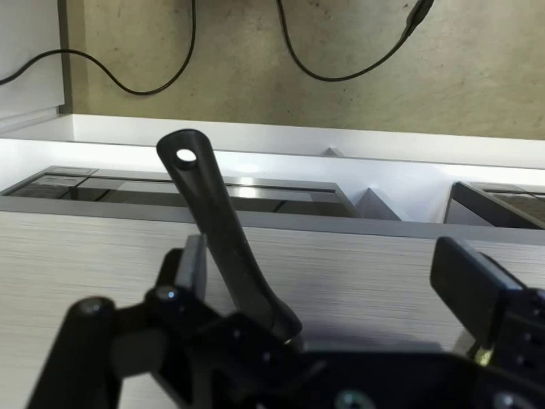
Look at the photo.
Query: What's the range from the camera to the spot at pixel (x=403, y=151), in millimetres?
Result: roughly 1148 millimetres
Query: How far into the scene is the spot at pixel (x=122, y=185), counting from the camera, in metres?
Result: roughly 0.644 metres
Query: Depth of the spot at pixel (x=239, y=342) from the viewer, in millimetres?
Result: roughly 89 millimetres
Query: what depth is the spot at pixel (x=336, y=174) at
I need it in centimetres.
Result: roughly 76.9 centimetres
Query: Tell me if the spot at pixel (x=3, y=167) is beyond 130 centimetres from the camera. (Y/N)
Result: N
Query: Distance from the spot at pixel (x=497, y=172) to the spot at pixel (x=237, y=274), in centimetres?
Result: roughly 66.0 centimetres
